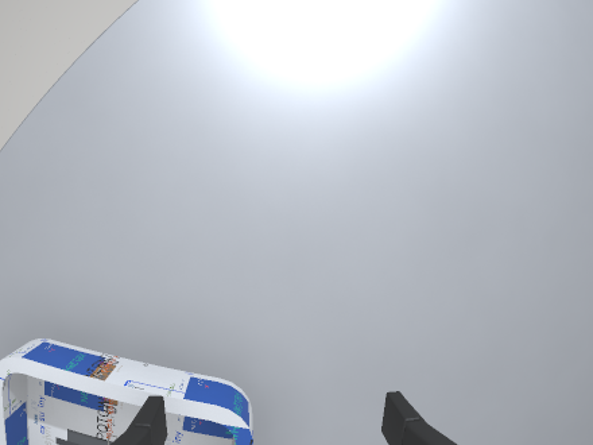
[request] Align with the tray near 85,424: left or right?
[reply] left
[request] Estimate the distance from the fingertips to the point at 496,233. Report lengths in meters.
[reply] 0.149 m
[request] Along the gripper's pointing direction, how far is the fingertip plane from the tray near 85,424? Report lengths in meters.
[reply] 0.026 m
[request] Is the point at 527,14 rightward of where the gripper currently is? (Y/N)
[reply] Y
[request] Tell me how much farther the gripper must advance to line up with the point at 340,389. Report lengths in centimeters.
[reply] 3.2 cm
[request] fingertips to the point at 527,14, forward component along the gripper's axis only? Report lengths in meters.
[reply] 0.039 m
